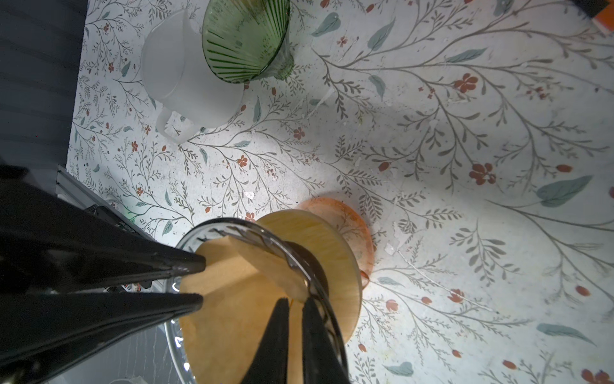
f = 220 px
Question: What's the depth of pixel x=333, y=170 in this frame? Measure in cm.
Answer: 24.1 centimeters.

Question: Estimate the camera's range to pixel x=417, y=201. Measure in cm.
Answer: 20.7 centimeters.

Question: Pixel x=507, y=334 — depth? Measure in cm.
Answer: 18.1 centimeters.

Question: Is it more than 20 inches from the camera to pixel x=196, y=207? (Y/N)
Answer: N.

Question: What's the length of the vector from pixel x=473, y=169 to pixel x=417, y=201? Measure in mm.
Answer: 51 millimeters.

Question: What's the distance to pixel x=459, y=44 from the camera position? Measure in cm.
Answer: 19.1 centimeters.

